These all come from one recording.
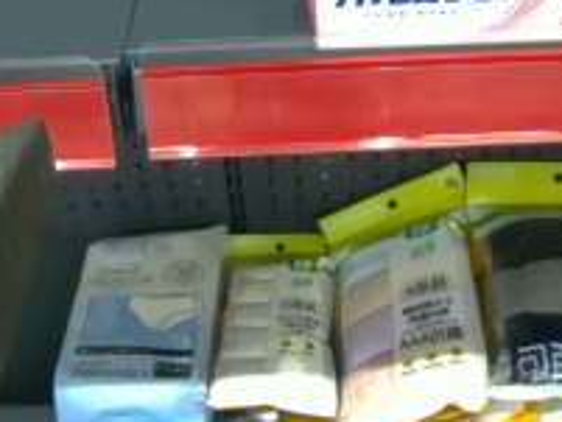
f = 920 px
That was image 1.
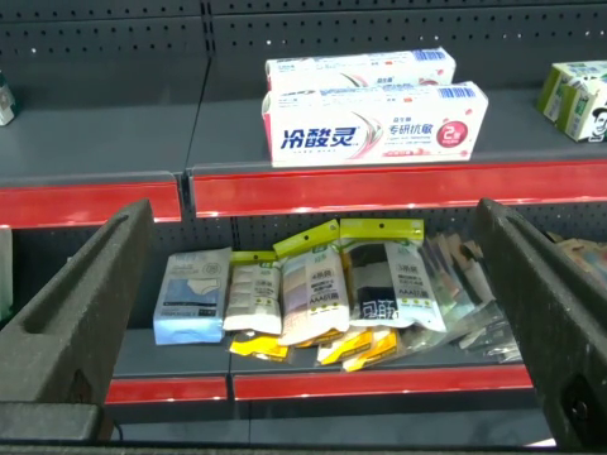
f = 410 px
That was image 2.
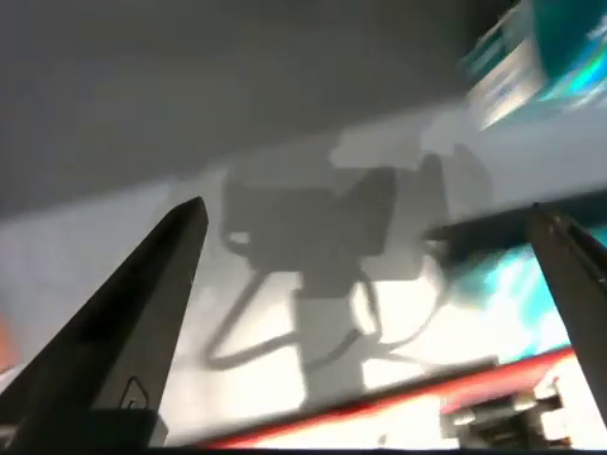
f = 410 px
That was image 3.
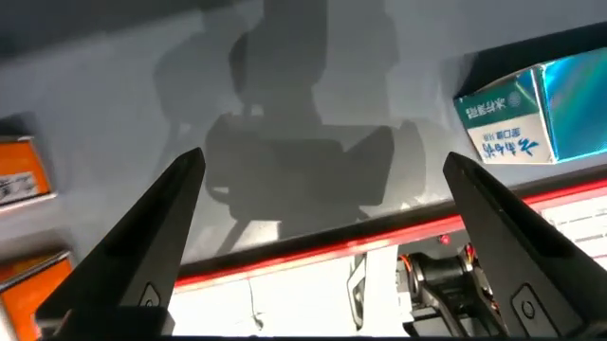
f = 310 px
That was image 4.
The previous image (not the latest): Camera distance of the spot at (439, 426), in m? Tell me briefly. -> The depth of the spot at (439, 426) is 0.217m.
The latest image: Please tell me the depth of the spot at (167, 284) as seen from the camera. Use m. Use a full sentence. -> Seen from the camera, the spot at (167, 284) lies at a depth of 0.094m.
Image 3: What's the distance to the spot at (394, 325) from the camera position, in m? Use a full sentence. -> The estimated depth of the spot at (394, 325) from the camera is 0.210m.
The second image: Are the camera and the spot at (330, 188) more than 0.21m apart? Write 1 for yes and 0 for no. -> 1
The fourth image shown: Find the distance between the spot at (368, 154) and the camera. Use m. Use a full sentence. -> The distance between the lens and the spot at (368, 154) is 0.171m.
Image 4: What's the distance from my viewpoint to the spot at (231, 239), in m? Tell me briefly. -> The spot at (231, 239) lies at roughly 0.177m from the camera.
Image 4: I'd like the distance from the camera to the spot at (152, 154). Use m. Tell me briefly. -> Measured from the camera, the spot at (152, 154) is 0.173m away.
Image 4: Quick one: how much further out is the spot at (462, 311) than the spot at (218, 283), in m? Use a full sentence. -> From the viewpoint, the spot at (462, 311) is farther than the spot at (218, 283) by approximately 0.729m.
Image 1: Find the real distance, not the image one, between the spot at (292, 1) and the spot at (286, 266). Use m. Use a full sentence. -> The real-world distance between the spot at (292, 1) and the spot at (286, 266) is approximately 0.443m.
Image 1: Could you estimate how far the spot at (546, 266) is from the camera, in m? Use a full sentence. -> From where the picture was taken, the spot at (546, 266) is about 0.715m away.
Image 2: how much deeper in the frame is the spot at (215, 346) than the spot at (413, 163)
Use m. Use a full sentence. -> The spot at (215, 346) is farther from the camera than the spot at (413, 163) by 0.339m.
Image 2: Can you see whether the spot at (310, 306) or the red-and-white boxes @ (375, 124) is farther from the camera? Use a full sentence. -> For the spot at (310, 306) versus the red-and-white boxes @ (375, 124), the deeper object is the spot at (310, 306).
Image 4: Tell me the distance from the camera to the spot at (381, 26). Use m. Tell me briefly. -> Measured from the camera, the spot at (381, 26) is 0.165m away.
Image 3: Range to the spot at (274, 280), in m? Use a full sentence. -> Along the camera's viewing axis, the spot at (274, 280) is 0.215m out.
